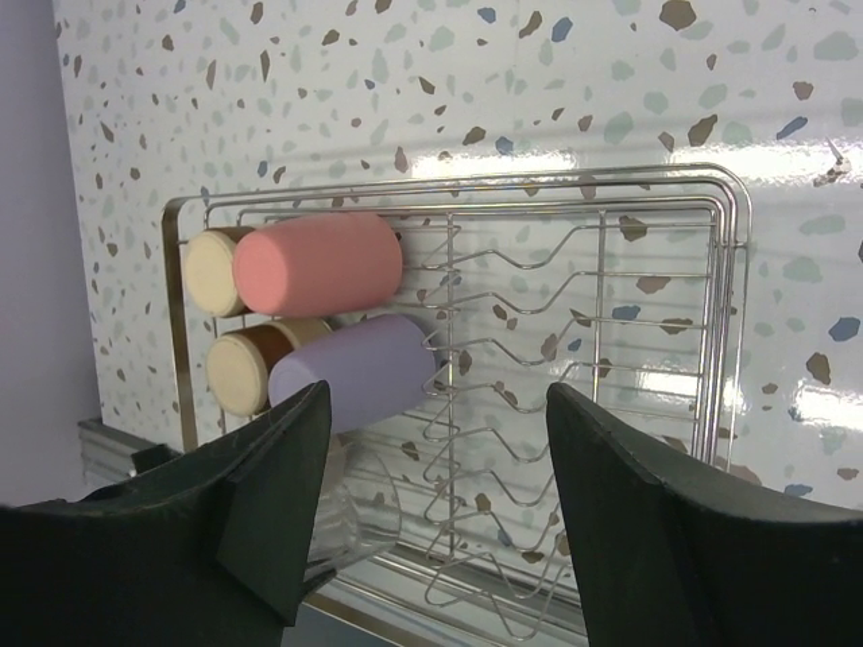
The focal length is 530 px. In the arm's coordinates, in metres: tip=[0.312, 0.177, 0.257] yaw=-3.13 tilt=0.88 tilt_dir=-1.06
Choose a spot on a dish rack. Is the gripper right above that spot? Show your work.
Dish rack: pixel (598, 279)
Going straight down, the gripper lands at: (622, 316)
Offset right in the image ~ -0.017 m
Offset up in the image ~ 0.024 m
Image right, in the arm's axes = (cos(yaw), sin(yaw)) = (cos(-3.13), sin(-3.13)) = (-1.000, -0.012)
Image up, in the arm's axes = (-sin(yaw), cos(yaw)) = (0.012, -1.000)
Move = offset right * image right + offset up * image up = -0.017 * (-1.000, -0.012) + 0.024 * (0.012, -1.000) = (0.017, -0.024) m
Target = tip + move = (0.312, 0.177) + (0.017, -0.024) = (0.329, 0.153) m
Distance to move = sqrt(0.017**2 + (-0.024)**2) = 0.029 m
Lined up (within 0.02 m)? 0.029 >= 0.02, so no
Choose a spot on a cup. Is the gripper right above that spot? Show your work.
Cup: pixel (375, 363)
Going straight down, the gripper lands at: (622, 316)
Offset right in the image ~ -0.142 m
Offset up in the image ~ -0.031 m
Image right, in the arm's axes = (cos(yaw), sin(yaw)) = (cos(-3.13), sin(-3.13)) = (-1.000, -0.012)
Image up, in the arm's axes = (-sin(yaw), cos(yaw)) = (0.012, -1.000)
Move = offset right * image right + offset up * image up = -0.142 * (-1.000, -0.012) + (-0.031) * (0.012, -1.000) = (0.142, 0.033) m
Target = tip + move = (0.312, 0.177) + (0.142, 0.033) = (0.454, 0.210) m
Distance to move = sqrt(0.142**2 + 0.033**2) = 0.146 m
Lined up (within 0.02 m)? 0.146 >= 0.02, so no
